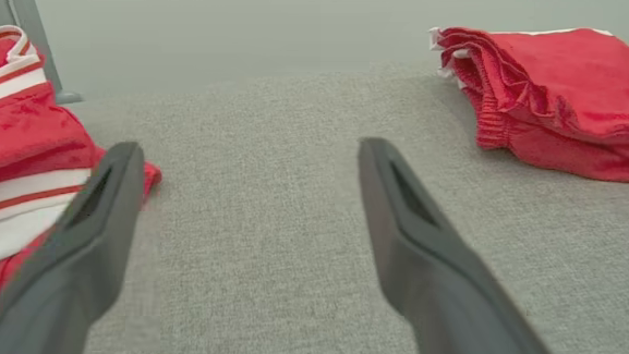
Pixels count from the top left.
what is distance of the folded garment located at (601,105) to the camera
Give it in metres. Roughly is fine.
0.33
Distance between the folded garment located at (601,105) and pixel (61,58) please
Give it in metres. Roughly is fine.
0.67
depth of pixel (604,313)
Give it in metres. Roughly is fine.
0.26
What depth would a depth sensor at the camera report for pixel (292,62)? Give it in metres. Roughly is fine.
0.81
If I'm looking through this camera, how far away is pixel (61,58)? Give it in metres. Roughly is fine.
0.72
